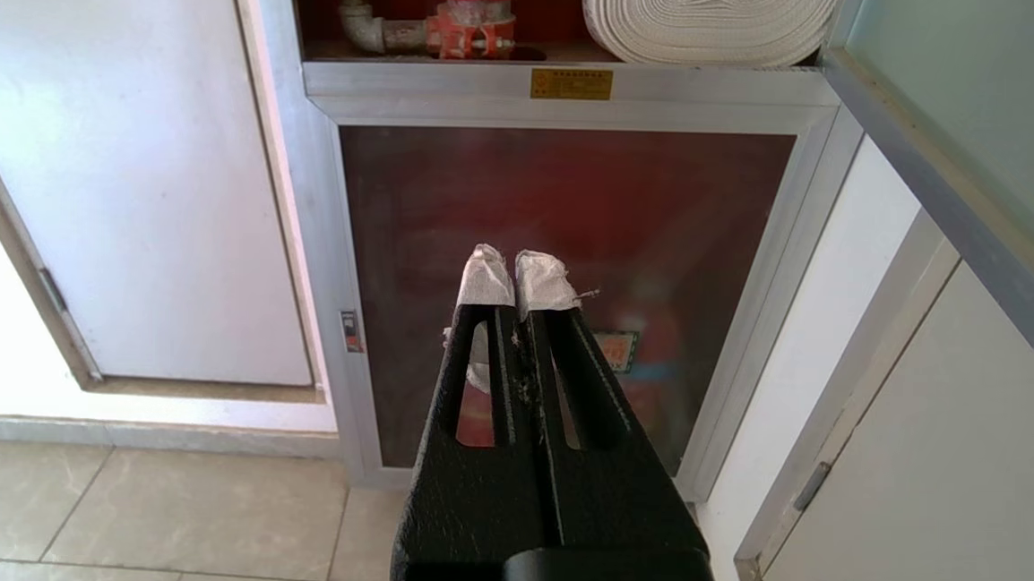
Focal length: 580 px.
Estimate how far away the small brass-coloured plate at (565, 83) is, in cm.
66.8
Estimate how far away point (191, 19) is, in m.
0.861
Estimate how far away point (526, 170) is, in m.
0.732
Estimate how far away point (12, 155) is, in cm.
102.7
